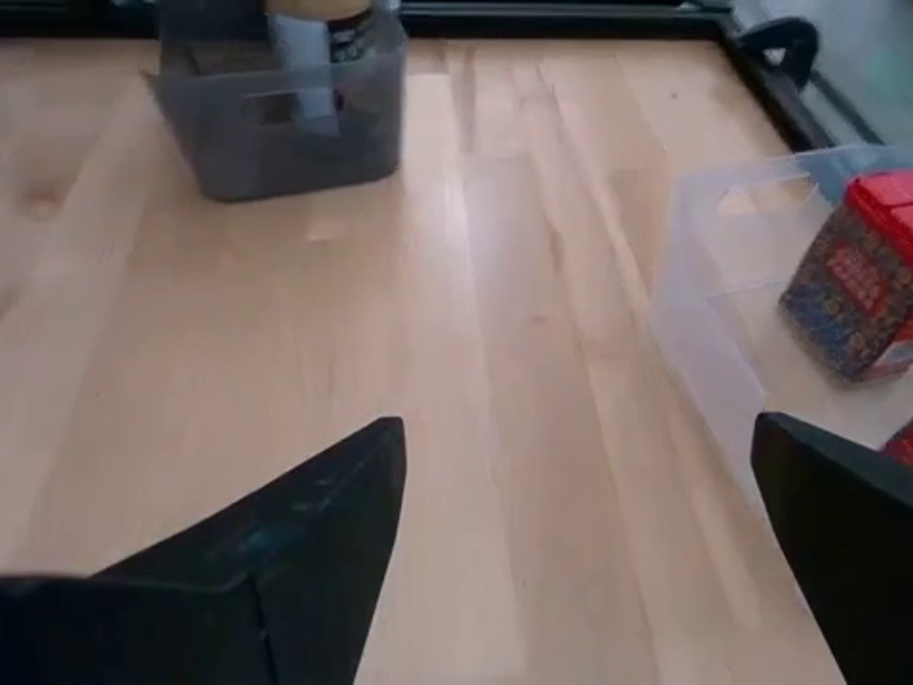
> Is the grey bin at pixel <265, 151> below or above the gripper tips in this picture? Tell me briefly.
The grey bin at pixel <265, 151> appears above the gripper tips in the picture.
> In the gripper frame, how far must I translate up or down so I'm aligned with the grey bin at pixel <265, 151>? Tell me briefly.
A correction of 3.4 cm up.
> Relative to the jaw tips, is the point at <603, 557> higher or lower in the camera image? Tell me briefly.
The point at <603, 557> is lower in the camera image.
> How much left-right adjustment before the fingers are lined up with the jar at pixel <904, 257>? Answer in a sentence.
It comes to 15.2 cm right.
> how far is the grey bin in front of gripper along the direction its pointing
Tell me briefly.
26.7 cm.
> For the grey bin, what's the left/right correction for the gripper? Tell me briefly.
Best guess: 15.5 cm left.
